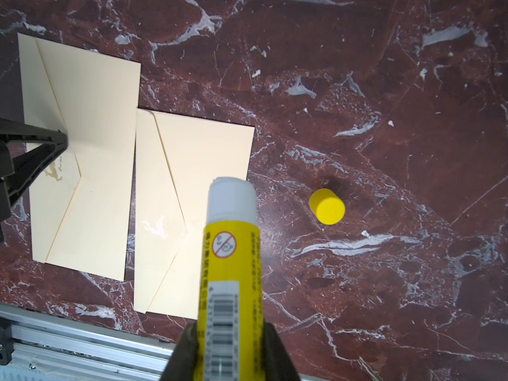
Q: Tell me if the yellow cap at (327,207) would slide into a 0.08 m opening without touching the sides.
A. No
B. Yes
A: B. Yes
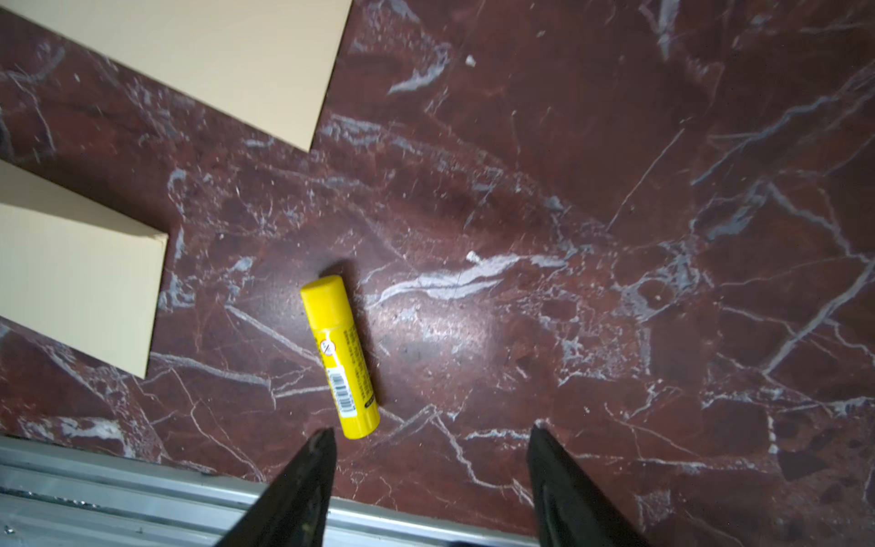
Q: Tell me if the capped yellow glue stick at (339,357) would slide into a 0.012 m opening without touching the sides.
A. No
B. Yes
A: A. No
